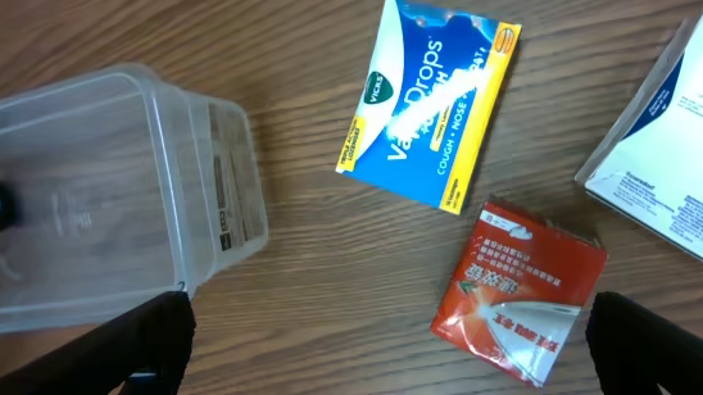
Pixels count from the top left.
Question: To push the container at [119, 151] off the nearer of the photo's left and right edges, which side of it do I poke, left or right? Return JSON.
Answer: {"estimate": "right"}

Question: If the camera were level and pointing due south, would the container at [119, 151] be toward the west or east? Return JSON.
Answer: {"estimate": "east"}

